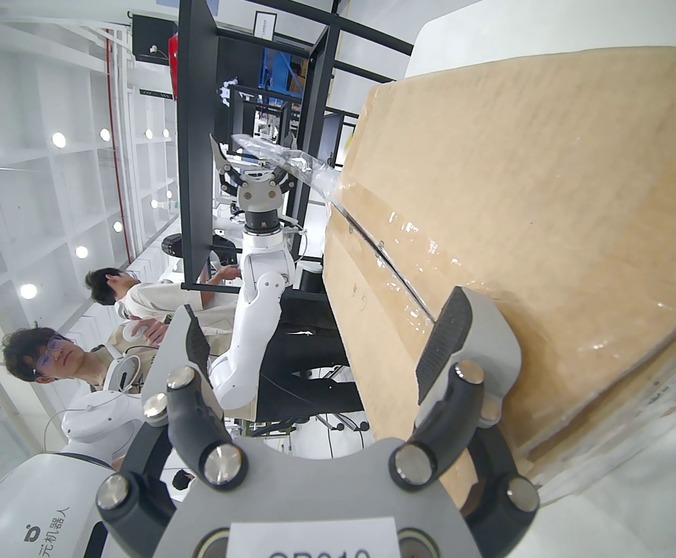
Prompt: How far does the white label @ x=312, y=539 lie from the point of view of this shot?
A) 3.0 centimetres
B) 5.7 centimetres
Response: B

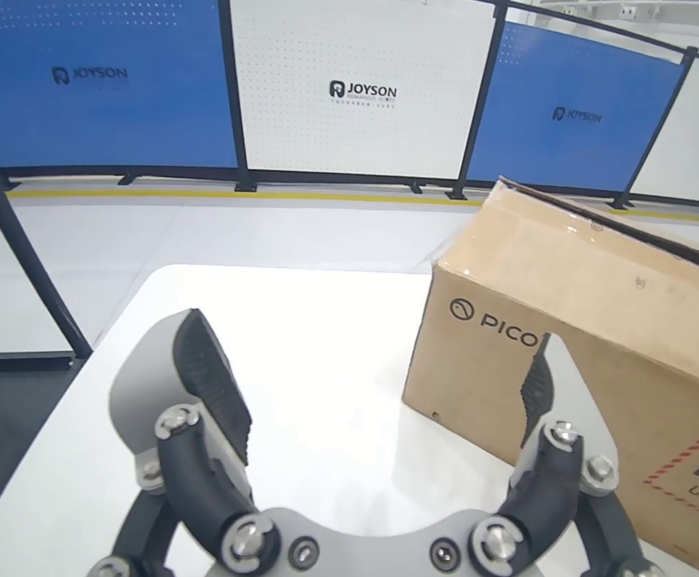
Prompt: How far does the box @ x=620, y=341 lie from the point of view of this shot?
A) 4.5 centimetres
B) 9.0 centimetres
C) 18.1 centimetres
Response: C

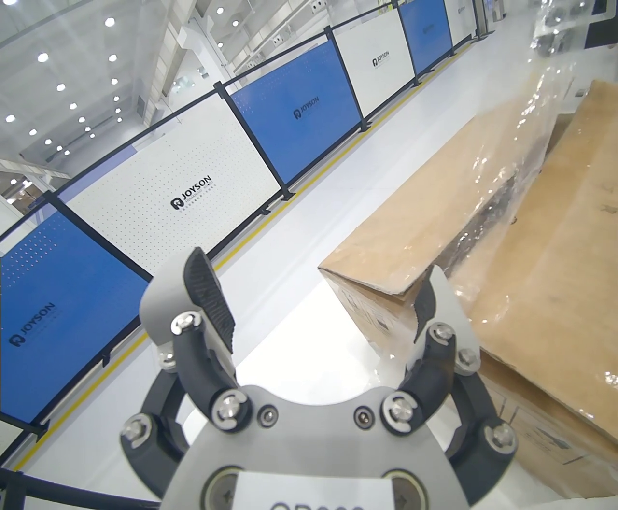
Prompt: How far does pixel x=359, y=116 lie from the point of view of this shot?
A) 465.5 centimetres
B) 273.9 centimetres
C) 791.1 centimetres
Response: B

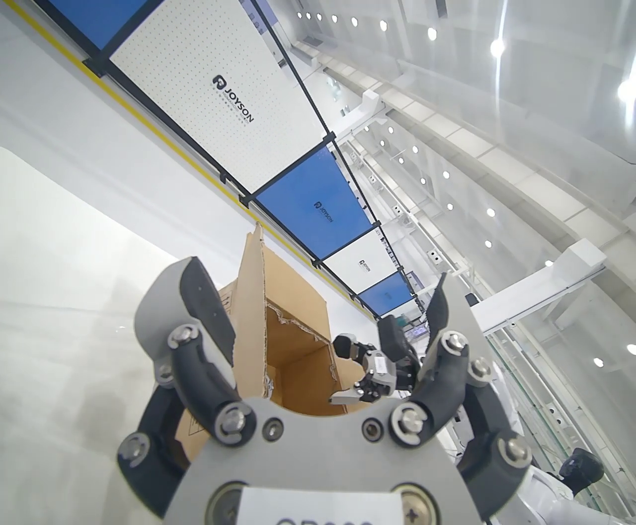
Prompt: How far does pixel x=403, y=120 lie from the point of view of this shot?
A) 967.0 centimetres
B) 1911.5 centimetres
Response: A

